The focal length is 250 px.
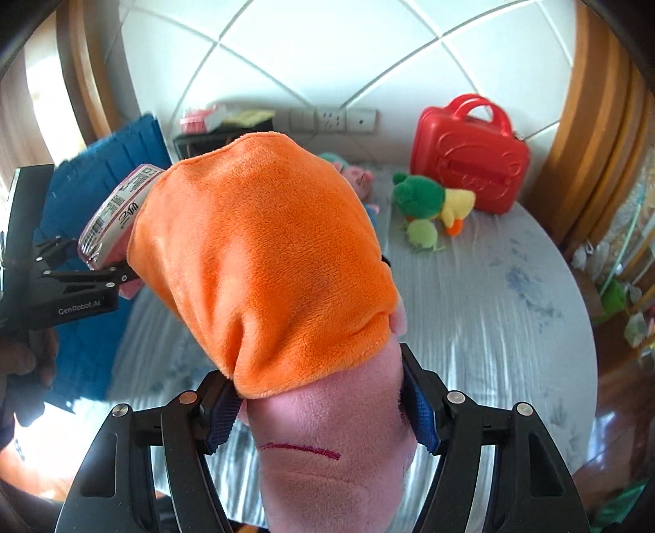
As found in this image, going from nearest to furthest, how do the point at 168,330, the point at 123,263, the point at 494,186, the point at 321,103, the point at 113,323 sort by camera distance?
the point at 123,263 → the point at 113,323 → the point at 168,330 → the point at 494,186 → the point at 321,103

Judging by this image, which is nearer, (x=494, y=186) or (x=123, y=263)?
(x=123, y=263)

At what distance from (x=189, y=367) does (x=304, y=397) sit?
38.2cm

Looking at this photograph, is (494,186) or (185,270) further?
(494,186)

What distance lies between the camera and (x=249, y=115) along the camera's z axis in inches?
21.31

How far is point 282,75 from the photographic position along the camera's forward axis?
1.697ft

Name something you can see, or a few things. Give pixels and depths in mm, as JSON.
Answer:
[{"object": "red case", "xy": [469, 158], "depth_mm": 466}, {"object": "green-yellow plush", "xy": [430, 203], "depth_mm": 479}]

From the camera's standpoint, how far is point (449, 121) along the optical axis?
429mm

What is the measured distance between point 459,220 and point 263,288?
1.782 feet

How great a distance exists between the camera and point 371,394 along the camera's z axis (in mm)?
82

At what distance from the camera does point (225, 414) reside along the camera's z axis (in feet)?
0.251

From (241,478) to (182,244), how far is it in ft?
1.183

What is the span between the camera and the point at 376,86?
1.734 feet

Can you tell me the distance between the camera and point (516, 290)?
0.439 metres

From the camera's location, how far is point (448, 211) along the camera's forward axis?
48.5cm

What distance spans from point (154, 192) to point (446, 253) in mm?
531

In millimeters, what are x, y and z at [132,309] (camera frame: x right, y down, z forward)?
(-407, 62, 428)

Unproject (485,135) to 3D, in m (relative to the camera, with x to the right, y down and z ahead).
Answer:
(0.373, -0.330, 0.417)
